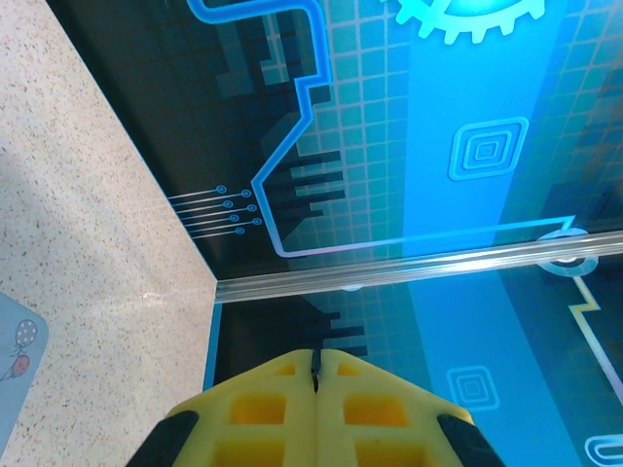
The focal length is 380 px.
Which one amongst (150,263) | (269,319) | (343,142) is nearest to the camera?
(150,263)

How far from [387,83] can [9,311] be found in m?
0.493

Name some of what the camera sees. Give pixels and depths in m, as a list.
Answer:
- key (314, 370): 0.079 m

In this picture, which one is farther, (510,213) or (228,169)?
(510,213)

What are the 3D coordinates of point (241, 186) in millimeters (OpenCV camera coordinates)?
(-120, -81, 656)

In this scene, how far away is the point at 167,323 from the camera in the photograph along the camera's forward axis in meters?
0.577

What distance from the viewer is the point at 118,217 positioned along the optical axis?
486 millimetres

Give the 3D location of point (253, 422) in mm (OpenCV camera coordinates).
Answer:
(-11, 36, 71)

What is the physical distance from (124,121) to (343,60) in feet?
1.045

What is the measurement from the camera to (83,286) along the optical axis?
40.4 centimetres

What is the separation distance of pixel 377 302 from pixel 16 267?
0.632 meters

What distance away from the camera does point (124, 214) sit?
0.499 metres

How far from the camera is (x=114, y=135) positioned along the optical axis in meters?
0.501

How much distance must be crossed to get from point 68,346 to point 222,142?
13.67 inches

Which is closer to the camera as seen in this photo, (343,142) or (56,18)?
(56,18)

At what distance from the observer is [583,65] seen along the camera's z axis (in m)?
0.523

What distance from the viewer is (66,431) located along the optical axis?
1.162 ft

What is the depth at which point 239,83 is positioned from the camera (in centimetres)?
51.6
